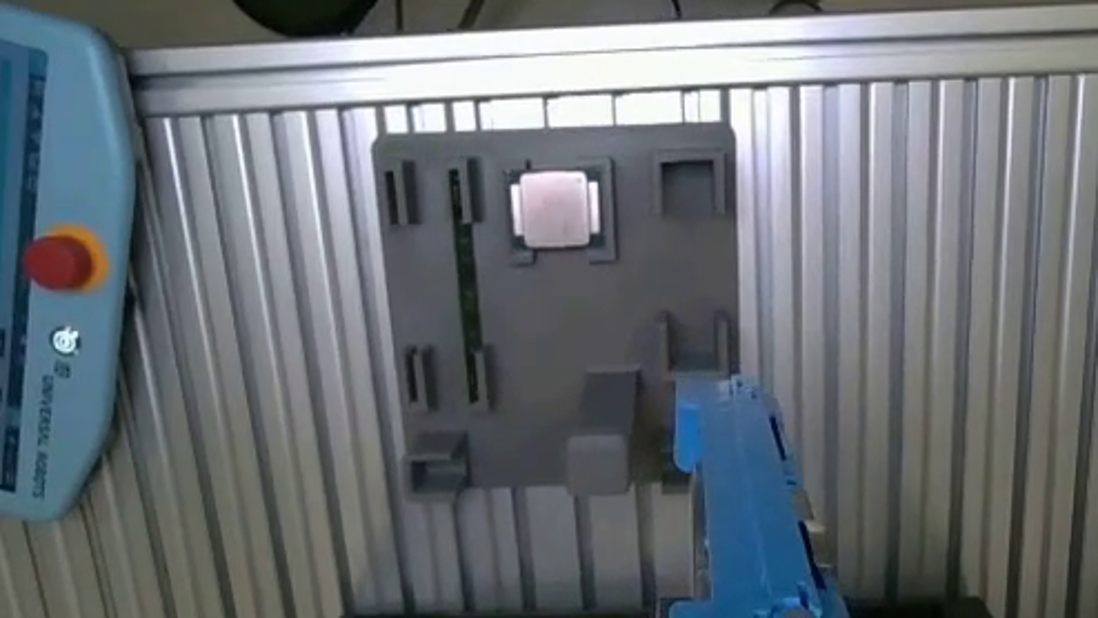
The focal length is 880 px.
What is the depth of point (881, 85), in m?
0.51
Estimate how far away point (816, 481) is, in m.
0.56
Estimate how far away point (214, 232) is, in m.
0.51
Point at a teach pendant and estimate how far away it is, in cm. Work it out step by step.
Position in the image: (16, 265)
Edges: (42, 14), (42, 519)
Apparent span = 519 − 14 = 505 px
Physical span ≈ 28.5 cm
Depth = focal length × physical span ÷ apparent span = 880 × 28.5 ÷ 505 = 49.7 cm
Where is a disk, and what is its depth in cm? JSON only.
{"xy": [747, 534], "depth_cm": 16.9}
